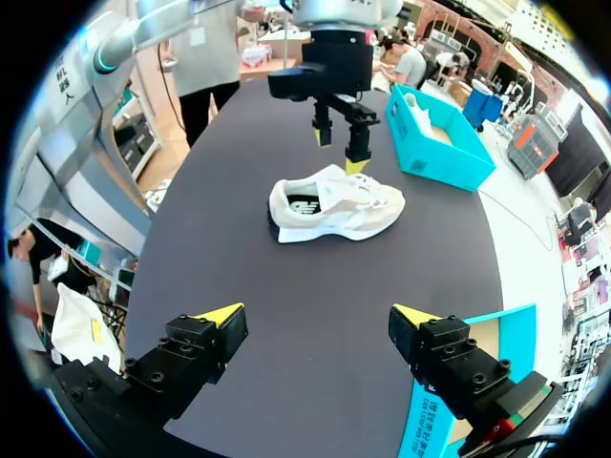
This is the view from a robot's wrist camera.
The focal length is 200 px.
If you stood facing the lens, would the insole be on your right compared to the shoebox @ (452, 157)? Format: JSON
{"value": "yes"}
If I put my fingers on the left side of the shoebox, from the camera's view, are they between the shoebox and the white sneaker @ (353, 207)? Format: JSON
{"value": "yes"}
